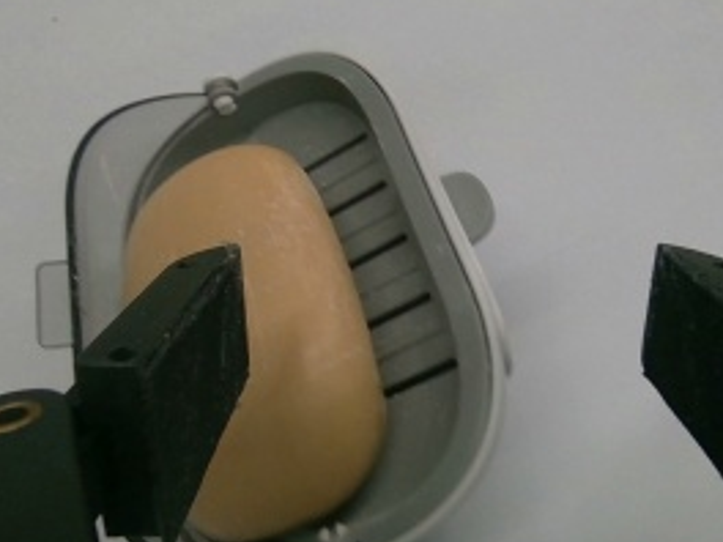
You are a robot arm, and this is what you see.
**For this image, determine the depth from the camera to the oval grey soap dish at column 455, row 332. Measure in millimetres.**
Approx. 133 millimetres.

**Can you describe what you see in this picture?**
An orange-tan bar of soap sits in an open grey soap dish with a clear lid on a pale surface, between two dark gripper fingers.

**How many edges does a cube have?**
Twelve edges.

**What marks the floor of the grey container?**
It has a row of dark, parallel slots.

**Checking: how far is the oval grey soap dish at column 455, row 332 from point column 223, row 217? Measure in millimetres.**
Approx. 58 millimetres.

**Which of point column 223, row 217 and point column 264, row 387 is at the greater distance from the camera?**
Point column 223, row 217.

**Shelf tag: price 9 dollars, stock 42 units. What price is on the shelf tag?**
The price on the shelf tag is 9 dollars.

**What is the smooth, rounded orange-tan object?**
A bar of soap.

